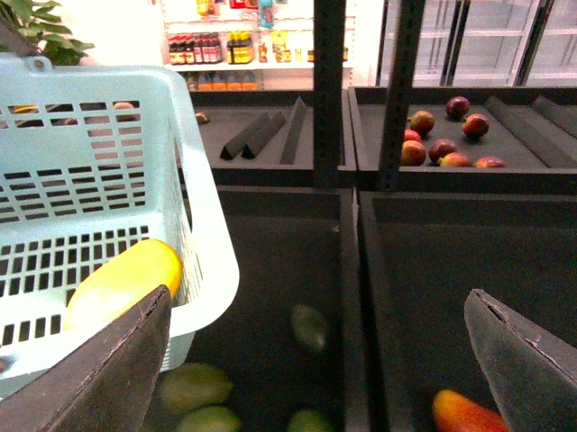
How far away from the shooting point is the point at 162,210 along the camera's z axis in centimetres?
44.0

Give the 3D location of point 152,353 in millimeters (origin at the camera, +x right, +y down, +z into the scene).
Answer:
(-33, 33, 87)

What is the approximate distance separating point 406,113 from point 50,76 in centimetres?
59.9

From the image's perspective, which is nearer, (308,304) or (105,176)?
(105,176)

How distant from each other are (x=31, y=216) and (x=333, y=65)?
0.520m

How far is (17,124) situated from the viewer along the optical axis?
35.9 cm

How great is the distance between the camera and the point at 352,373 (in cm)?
44.4

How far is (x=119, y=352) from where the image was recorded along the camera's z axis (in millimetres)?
73

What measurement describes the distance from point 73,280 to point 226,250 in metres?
0.259

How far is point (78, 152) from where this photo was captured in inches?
14.61

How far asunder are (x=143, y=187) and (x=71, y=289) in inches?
5.28

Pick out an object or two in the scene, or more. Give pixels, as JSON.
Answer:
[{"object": "basket", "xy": [202, 270]}]

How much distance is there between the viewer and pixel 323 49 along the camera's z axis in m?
0.615

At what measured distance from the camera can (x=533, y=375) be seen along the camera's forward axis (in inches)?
2.97

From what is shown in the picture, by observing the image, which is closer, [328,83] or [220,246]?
[220,246]

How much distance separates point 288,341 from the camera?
0.550 meters

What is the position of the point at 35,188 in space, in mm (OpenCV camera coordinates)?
(-274, -35, 384)

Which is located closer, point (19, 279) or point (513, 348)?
point (513, 348)
